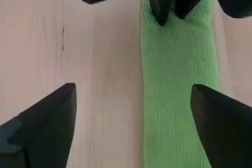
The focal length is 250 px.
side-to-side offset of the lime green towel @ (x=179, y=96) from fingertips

5.5 cm to the right.

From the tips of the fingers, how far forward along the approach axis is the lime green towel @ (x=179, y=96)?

10.2 cm.

